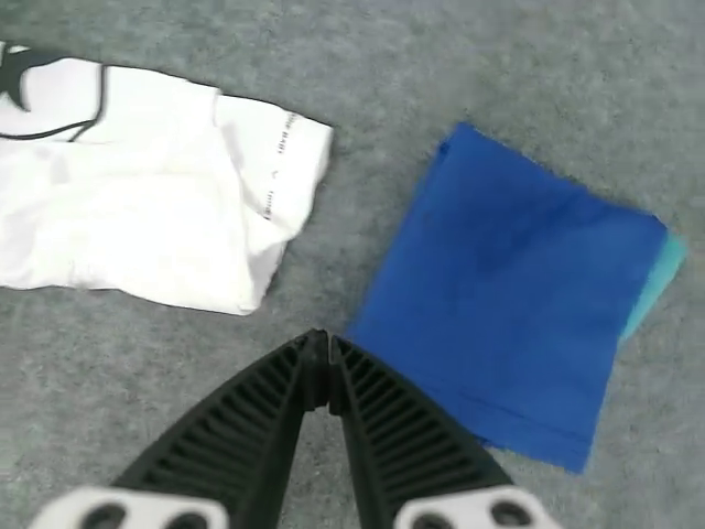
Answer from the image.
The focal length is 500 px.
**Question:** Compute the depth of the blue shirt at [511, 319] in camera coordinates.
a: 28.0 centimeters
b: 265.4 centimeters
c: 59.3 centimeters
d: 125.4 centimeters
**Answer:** a: 28.0 centimeters

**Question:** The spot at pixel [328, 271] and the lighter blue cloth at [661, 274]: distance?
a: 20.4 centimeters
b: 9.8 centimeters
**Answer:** a: 20.4 centimeters

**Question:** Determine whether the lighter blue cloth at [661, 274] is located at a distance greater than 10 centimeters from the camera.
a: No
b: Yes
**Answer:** b: Yes

